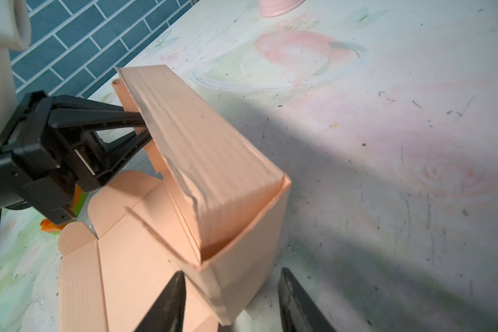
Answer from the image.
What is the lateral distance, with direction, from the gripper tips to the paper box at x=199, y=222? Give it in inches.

left: 0.4

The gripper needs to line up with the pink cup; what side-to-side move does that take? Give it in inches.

right: 3.7

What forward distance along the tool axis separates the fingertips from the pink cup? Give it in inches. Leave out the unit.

14.8

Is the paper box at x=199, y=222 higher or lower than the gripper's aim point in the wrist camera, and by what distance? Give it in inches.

up: 1.8

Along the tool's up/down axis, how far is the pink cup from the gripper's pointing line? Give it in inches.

up: 7.2

